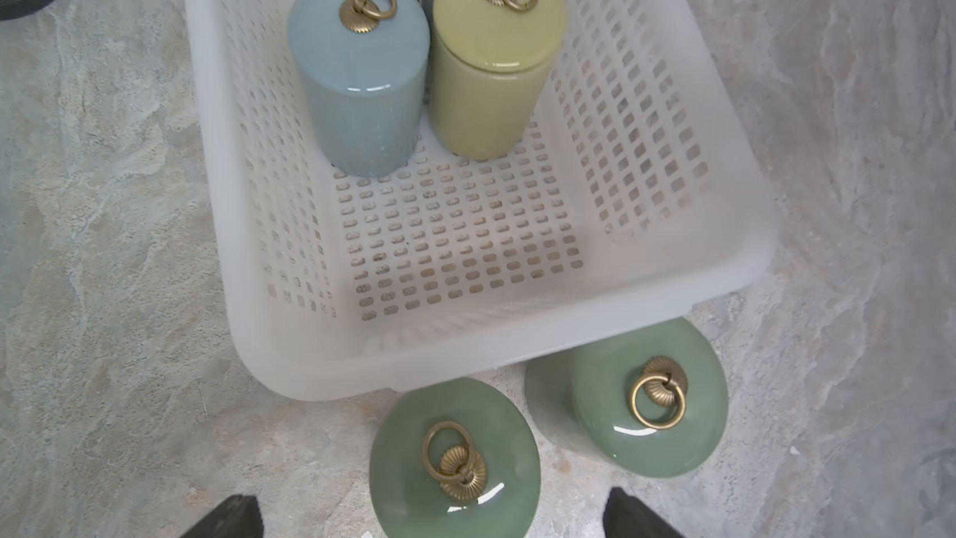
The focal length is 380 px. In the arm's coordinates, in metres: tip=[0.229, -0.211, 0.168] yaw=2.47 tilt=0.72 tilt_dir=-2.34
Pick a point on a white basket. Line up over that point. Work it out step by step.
White basket: at (435, 272)
Spot straight below the gripper: (422, 460)
Offset right in the image ≈ 0.013 m
Offset up in the image ≈ 0.106 m
Image right, in the arm's axes = (cos(yaw), sin(yaw)) = (cos(2.47), sin(2.47)) = (-0.783, 0.622)
Image up, in the arm's axes = (-sin(yaw), cos(yaw)) = (-0.622, -0.783)
Move = offset right · image right + offset up · image up = 0.013 · (-0.783, 0.622) + 0.106 · (-0.622, -0.783) = (-0.076, -0.075) m
New position = tip + move = (0.229, -0.211) + (-0.076, -0.075) = (0.153, -0.286) m
Length of the move = √((-0.076)² + (-0.075)²) = 0.107 m
Already lined up (within 0.02 m)? 0.107 ≥ 0.02, so no
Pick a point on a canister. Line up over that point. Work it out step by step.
Canister: at (357, 24)
Spot straight below the gripper: (422, 460)
Offset right in the image ≈ -0.037 m
Offset up in the image ≈ 0.206 m
Image right, in the arm's axes = (cos(yaw), sin(yaw)) = (cos(2.47), sin(2.47)) = (-0.783, 0.622)
Image up, in the arm's axes = (-sin(yaw), cos(yaw)) = (-0.622, -0.783)
Move = offset right · image right + offset up · image up = -0.037 · (-0.783, 0.622) + 0.206 · (-0.622, -0.783) = (-0.099, -0.184) m
New position = tip + move = (0.229, -0.211) + (-0.099, -0.184) = (0.130, -0.395) m
Length of the move = √((-0.099)² + (-0.184)²) = 0.209 m
Already lined up (within 0.02 m)? 0.209 ≥ 0.02, so no
